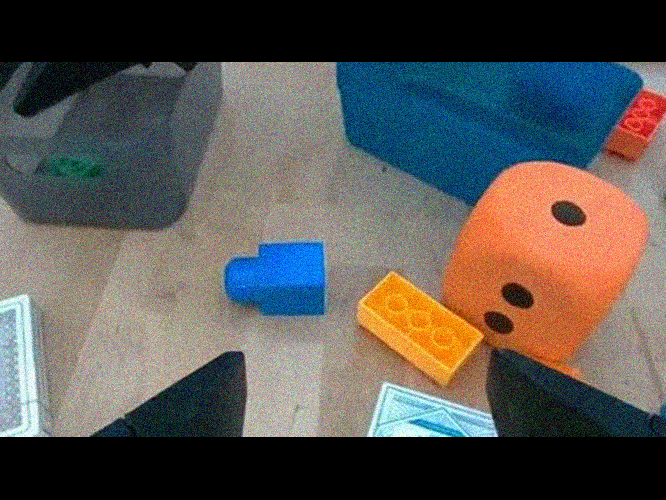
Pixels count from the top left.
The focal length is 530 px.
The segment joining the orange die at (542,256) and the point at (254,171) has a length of 8.8 in.
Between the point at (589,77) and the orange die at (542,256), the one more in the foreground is the orange die at (542,256).
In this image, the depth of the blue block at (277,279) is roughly 11.7 in.
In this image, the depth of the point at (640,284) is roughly 13.4 in.
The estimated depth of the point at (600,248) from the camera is 9.9 in.
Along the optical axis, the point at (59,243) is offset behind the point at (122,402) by 2.7 in.
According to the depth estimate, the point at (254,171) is 15.6 in from the camera.
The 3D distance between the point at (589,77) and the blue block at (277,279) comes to 10.9 in.
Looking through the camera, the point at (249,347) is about 11.9 in away.
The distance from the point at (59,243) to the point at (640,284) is 15.1 in.
